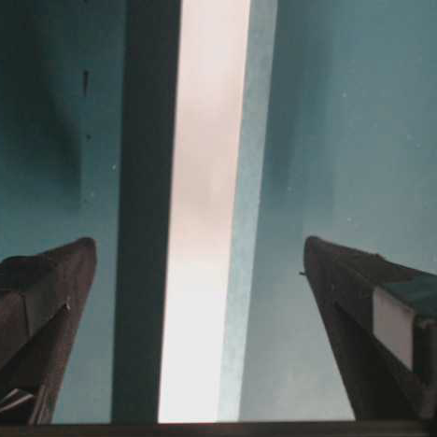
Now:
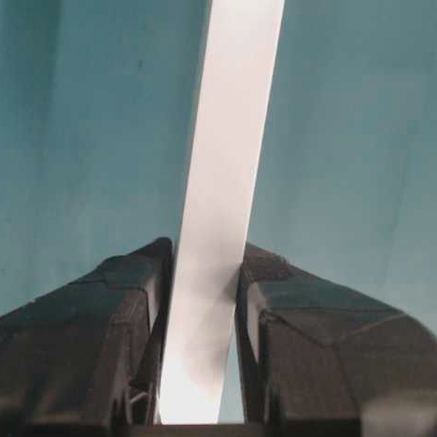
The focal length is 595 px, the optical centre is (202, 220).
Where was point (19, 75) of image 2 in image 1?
out of view
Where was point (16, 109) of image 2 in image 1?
out of view
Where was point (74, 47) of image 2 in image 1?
out of view
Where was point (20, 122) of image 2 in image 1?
out of view
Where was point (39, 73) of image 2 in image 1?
out of view
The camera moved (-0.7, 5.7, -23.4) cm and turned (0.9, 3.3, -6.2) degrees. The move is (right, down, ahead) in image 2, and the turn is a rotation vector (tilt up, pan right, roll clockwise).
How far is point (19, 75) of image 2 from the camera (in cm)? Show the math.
Match in image 1: out of view, so can't triangulate
Depth ≈ 34.3 cm
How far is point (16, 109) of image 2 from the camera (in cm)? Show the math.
Match in image 1: out of view, so can't triangulate
Depth ≈ 34.8 cm
